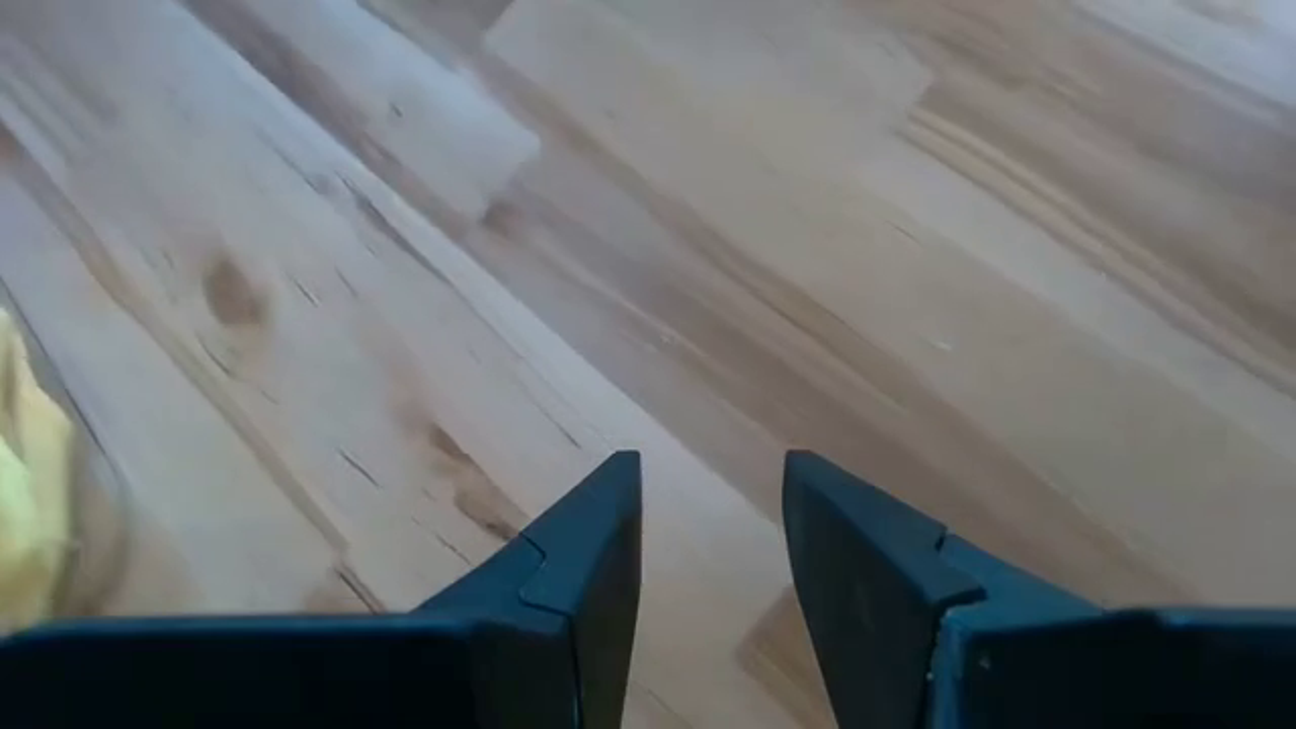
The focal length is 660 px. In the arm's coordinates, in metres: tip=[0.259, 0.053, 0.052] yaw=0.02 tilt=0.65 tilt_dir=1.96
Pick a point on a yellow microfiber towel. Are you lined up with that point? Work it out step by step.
Yellow microfiber towel: pixel (37, 434)
Spot straight below the gripper: (769, 496)
Error right in the picture ≈ -0.248 m
Error up in the picture ≈ 0.023 m
Picture right, in the arm's axes = (cos(yaw), sin(yaw)) = (cos(0.02), sin(0.02)) = (1.000, 0.020)
Picture up, in the arm's axes = (-sin(yaw), cos(yaw)) = (-0.020, 1.000)
Move = error right × picture right + error up × picture up = -0.248 × (1.000, 0.020) + 0.023 × (-0.020, 1.000) = (-0.248, 0.018) m
New position = tip + move = (0.259, 0.053) + (-0.248, 0.018) = (0.011, 0.071) m
Length of the move = √((-0.248)² + 0.018²) = 0.249 m
Lined up (within 0.02 m)? 0.249 ≥ 0.02, so no
